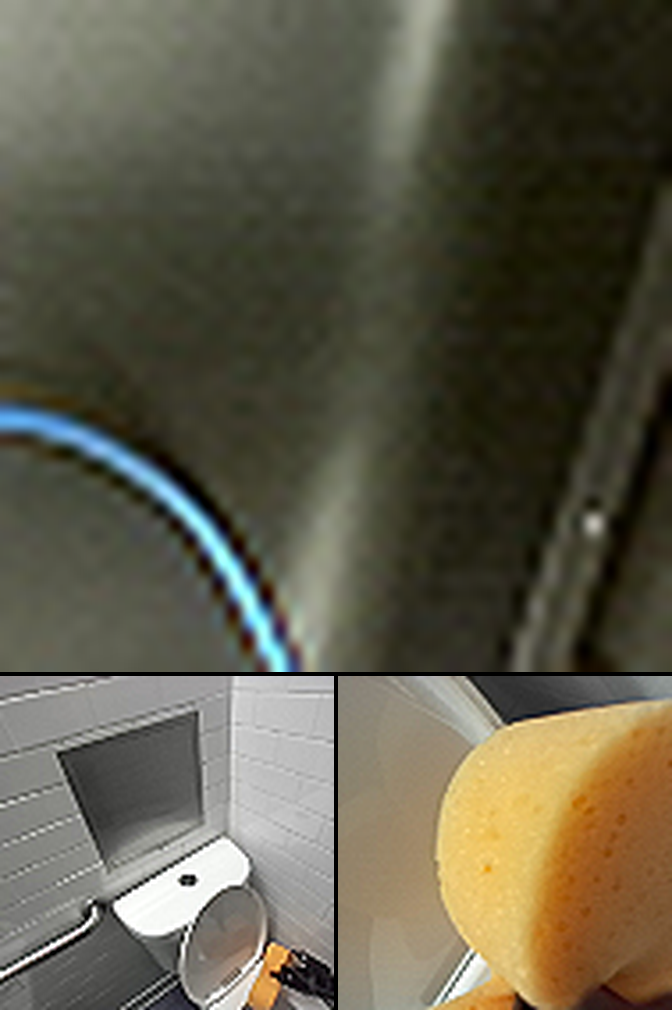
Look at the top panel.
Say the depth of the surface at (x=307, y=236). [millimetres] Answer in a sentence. From the lens, the surface at (x=307, y=236) is about 231 mm away.
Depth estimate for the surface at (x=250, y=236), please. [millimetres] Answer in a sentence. The photo places the surface at (x=250, y=236) at a depth of 227 mm.
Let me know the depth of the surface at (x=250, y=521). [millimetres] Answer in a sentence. The surface at (x=250, y=521) is at a depth of 238 mm.
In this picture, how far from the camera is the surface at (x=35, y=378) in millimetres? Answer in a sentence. The depth of the surface at (x=35, y=378) is 218 mm.
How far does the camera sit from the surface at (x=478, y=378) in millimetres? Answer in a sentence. Relative to the camera, the surface at (x=478, y=378) sits at a depth of 235 mm.
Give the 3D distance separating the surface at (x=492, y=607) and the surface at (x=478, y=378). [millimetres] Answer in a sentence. A straight line from the surface at (x=492, y=607) to the surface at (x=478, y=378) would be 41 mm long.
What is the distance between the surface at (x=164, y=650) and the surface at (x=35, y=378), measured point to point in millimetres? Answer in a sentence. The vector from the surface at (x=164, y=650) to the surface at (x=35, y=378) has a length of 57 mm.
